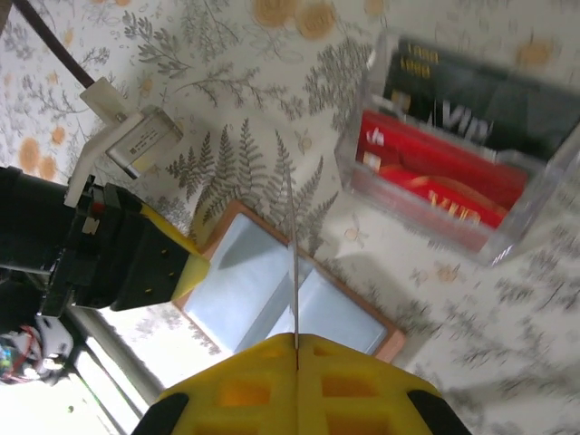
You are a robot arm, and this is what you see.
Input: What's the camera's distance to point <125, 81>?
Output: about 339 mm
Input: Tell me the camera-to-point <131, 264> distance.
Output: about 216 mm
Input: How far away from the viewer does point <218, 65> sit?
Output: about 293 mm
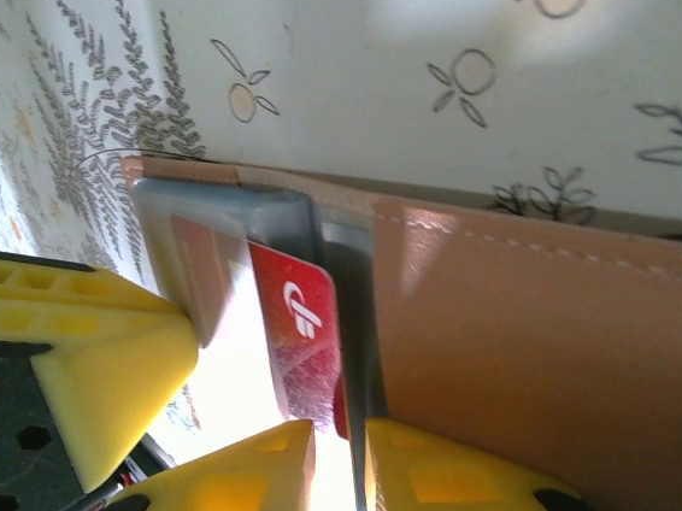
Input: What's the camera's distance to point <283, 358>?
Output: about 96 mm
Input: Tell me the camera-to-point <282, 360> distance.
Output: about 97 mm
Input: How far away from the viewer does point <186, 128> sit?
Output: about 116 mm
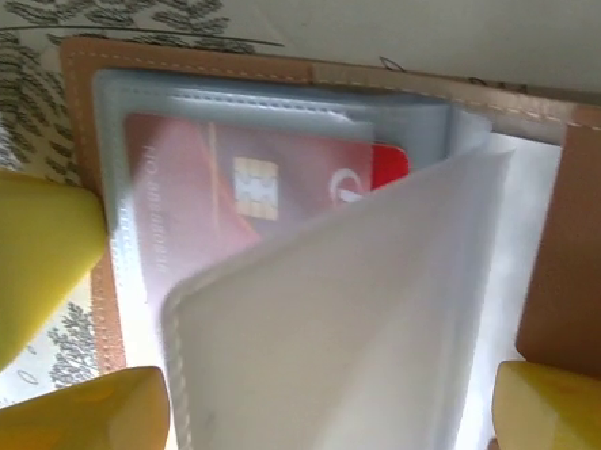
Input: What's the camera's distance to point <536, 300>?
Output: about 88 mm
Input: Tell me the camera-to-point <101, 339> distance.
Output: about 150 mm
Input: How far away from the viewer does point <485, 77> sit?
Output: about 83 mm
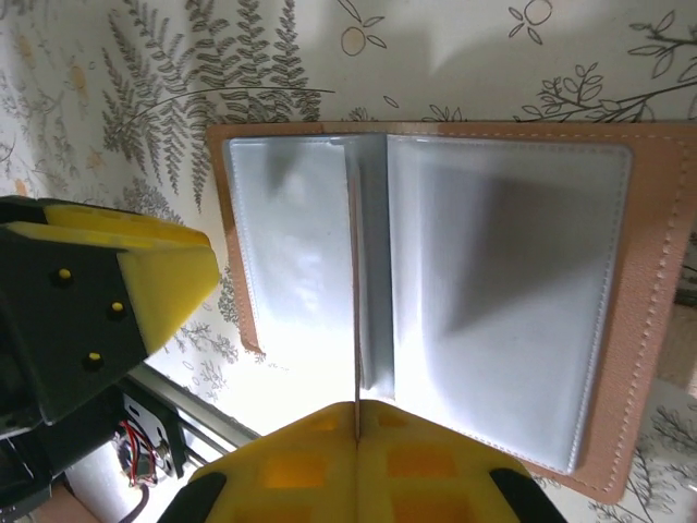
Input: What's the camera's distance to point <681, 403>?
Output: about 109 mm
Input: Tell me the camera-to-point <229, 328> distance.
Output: about 226 mm
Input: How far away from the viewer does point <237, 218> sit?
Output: about 173 mm
